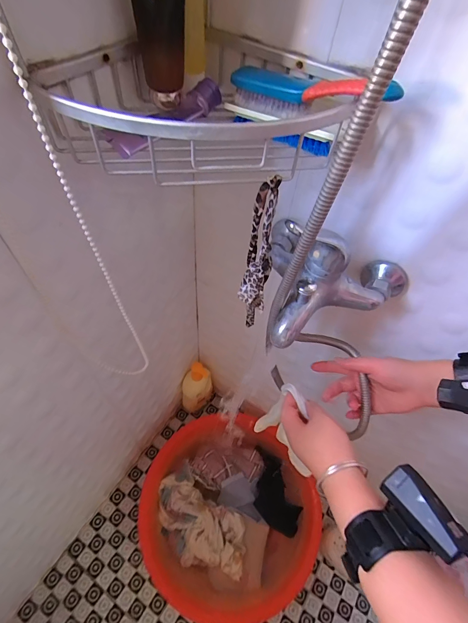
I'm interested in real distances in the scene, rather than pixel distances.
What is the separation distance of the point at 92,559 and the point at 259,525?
430 mm

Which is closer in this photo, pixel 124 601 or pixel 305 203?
pixel 305 203

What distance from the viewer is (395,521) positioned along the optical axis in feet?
0.900

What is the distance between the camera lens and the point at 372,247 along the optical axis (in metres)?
0.411

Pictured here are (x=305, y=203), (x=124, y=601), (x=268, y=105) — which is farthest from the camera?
(x=124, y=601)

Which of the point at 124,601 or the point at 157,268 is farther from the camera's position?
the point at 124,601

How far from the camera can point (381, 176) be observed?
351mm

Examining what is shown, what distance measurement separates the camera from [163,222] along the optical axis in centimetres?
49.0

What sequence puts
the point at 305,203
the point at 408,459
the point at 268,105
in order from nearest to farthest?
1. the point at 268,105
2. the point at 305,203
3. the point at 408,459

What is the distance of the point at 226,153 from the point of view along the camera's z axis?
260 millimetres

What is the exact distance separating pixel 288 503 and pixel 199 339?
1.597 feet

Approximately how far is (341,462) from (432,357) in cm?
24.8

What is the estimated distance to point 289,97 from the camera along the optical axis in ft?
0.963

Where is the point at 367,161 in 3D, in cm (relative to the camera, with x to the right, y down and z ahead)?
(14.9, -16.7, 35.3)

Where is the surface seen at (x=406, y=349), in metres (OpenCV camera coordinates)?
(0.265, 0.059, 0.488)

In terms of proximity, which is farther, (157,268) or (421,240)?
(157,268)

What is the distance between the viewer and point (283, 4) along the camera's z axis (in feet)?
0.979

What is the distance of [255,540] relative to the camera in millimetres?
790

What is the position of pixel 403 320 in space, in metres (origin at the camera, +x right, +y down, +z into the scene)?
(0.246, 0.013, 0.459)

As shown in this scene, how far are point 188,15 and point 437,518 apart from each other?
50.1cm

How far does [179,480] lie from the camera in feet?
2.776

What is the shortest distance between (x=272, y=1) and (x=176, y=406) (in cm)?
95.5

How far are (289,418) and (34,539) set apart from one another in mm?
645
